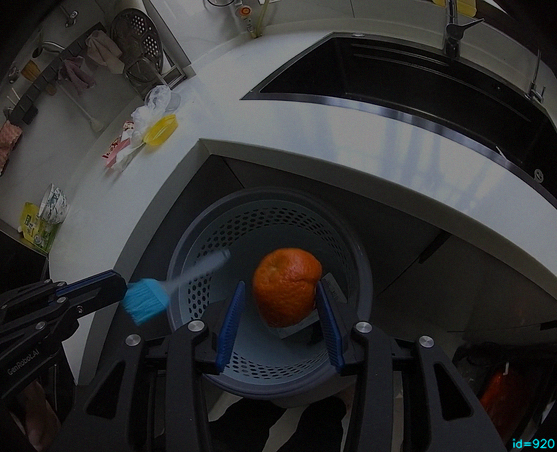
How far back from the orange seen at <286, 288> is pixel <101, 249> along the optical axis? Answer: 15.2 centimeters
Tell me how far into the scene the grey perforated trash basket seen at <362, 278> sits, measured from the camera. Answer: 20.3 centimeters
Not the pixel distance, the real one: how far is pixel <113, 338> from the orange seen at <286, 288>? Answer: 34.5 centimeters
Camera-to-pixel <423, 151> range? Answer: 16.5 centimeters
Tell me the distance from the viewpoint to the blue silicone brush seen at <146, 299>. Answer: 12.0 centimeters
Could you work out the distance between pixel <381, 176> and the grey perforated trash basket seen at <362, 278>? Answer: 10.2 centimeters
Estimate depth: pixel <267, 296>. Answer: 10.5 centimeters
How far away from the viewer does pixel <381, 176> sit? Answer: 16.8 centimeters
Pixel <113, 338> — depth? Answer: 24.5 centimeters
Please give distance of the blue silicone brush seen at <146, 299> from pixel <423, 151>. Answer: 26.9 centimeters
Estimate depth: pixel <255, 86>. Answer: 30.5 centimeters
